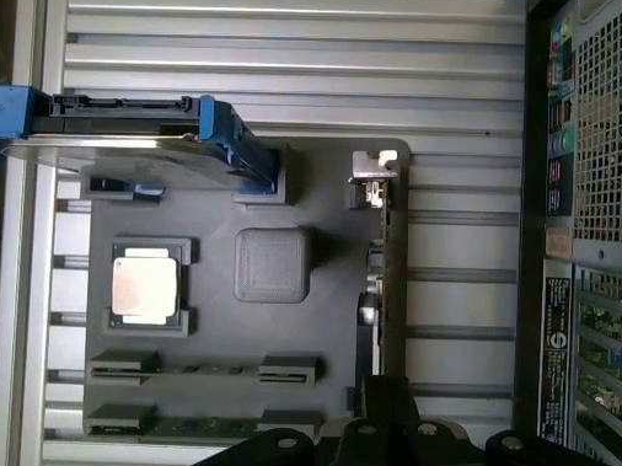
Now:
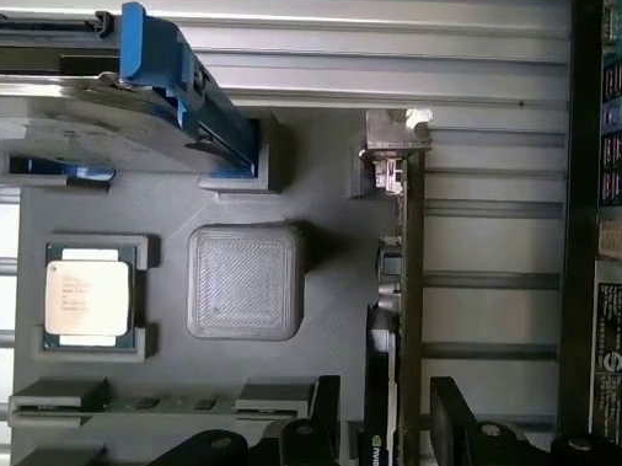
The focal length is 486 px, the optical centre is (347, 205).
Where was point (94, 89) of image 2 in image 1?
[176, 142]
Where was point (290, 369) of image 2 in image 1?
[301, 345]
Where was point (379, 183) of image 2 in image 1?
[368, 199]
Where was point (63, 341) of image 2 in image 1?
[125, 320]
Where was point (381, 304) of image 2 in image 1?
[369, 289]
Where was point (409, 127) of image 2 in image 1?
[381, 163]
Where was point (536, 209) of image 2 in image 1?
[499, 218]
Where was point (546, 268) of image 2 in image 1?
[506, 265]
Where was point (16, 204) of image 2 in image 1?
[88, 214]
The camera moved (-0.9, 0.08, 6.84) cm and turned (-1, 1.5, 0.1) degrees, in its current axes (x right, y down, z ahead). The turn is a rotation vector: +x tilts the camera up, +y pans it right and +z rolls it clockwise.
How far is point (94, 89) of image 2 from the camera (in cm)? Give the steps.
In image 1: (176, 142)
Lens distortion: small
Corrected for the turn = (176, 142) rotated by (1, -1.5, -0.1) degrees = (161, 133)
Disparity in x = 161 - 94 = 67 px
Pixels from centre = 161 - 347 = -186 px
Depth = (focal length * move right - pixels from centre * move ahead) / disparity = (486 * (-0.9) - (-186) * 6.84) / 67 = (-437.4 - (-1272.24)) / 67 = 834.84 / 67 = 12.5 cm
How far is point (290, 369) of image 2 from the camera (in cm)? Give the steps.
In image 1: (301, 345)
Lens distortion: small
Corrected for the turn = (301, 345) rotated by (1, -1.5, -0.1) degrees = (289, 336)
Disparity in y = 336 - 369 = -33 px
Pixels from centre = 336 - 205 = 131 px
Depth = (focal length * move down - pixels from centre * move ahead) / disparity = (486 * 0.08 - 131 * 6.84) / (-33) = (38.88 - 896.04) / (-33) = -857.16 / (-33) = 26.0 cm
